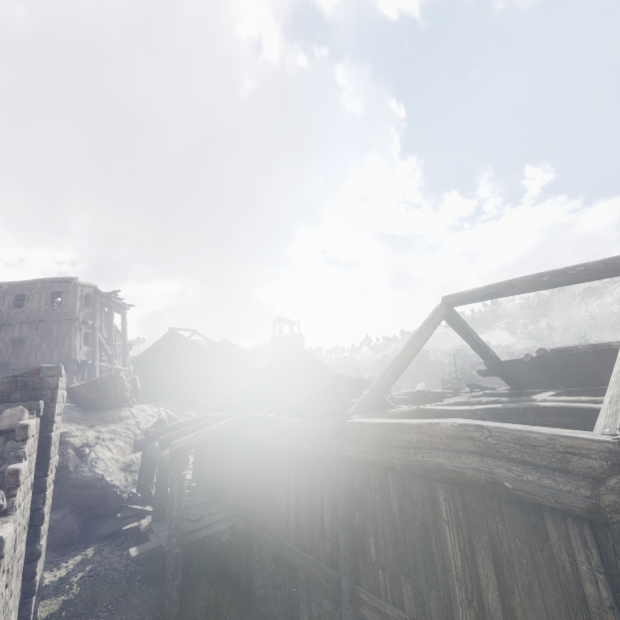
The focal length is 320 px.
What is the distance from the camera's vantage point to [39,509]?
7.67m

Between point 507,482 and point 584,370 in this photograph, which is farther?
point 584,370

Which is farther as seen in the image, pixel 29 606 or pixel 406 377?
pixel 406 377

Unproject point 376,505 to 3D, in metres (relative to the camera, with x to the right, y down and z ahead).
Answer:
(1.19, 3.56, 5.72)

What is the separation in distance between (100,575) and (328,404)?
9.42m

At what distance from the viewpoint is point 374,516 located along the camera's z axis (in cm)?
572

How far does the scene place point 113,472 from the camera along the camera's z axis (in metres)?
14.0

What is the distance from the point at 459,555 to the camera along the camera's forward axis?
4320 mm

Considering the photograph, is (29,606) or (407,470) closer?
(407,470)

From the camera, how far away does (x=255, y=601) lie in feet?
28.6

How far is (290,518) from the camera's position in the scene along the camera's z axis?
784 cm

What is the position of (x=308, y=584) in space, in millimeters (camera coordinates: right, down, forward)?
(-39, 6138, 6988)

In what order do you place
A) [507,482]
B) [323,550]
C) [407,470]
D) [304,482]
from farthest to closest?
[304,482]
[323,550]
[407,470]
[507,482]

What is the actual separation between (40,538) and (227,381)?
32.2 metres

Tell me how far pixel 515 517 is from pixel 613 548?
2.99 ft

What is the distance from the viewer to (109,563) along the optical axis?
35.9ft

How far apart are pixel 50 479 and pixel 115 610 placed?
4.13 meters

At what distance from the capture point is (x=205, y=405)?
103 ft

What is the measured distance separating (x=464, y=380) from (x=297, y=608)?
1983cm

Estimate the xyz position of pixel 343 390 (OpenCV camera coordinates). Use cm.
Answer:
(86, 215, 827)

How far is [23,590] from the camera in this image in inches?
282

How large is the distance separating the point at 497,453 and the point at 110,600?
37.7 feet

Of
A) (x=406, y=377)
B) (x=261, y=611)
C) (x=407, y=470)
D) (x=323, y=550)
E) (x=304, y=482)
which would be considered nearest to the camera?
(x=407, y=470)
